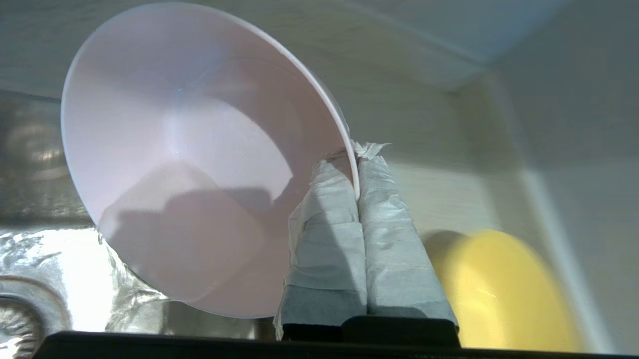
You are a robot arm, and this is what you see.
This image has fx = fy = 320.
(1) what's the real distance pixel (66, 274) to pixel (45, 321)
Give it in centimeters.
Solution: I get 4.5 centimetres.
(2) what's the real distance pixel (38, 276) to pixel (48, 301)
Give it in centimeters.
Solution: I get 2.7 centimetres.
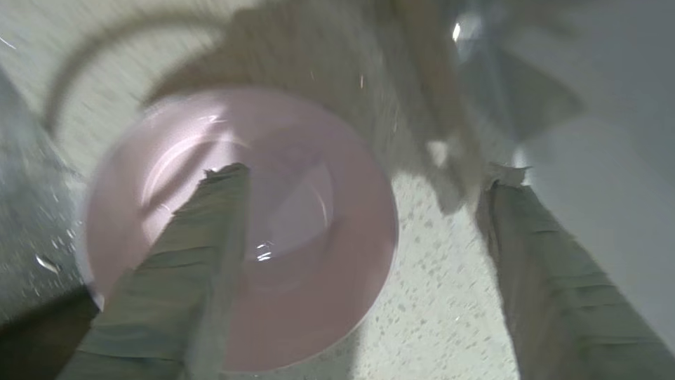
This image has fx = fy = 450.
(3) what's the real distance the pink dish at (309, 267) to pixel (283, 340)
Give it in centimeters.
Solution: I get 3.9 centimetres.
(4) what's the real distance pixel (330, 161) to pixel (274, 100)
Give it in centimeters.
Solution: I get 4.0 centimetres.
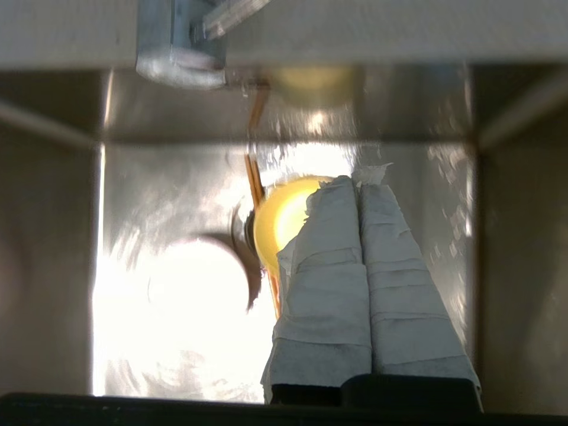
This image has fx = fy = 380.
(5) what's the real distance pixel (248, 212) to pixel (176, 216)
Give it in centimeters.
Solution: I get 9.7 centimetres.
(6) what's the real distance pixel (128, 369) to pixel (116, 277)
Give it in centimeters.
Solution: I get 12.1 centimetres.
